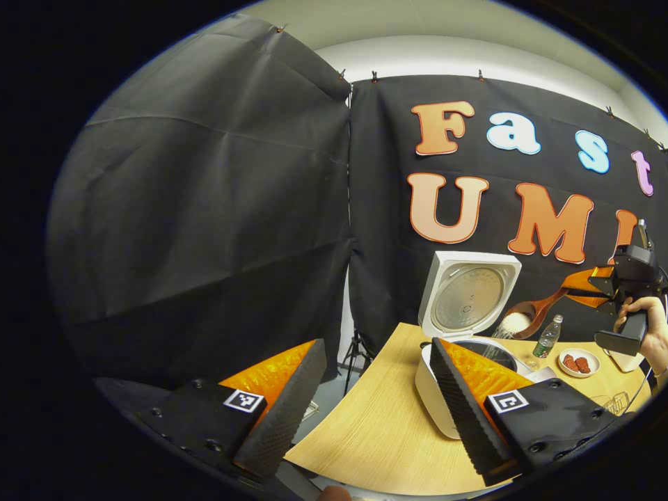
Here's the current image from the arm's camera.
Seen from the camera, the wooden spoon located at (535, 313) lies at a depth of 244 mm.
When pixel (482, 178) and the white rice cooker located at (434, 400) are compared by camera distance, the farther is pixel (482, 178).
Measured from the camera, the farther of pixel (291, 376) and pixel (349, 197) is pixel (349, 197).
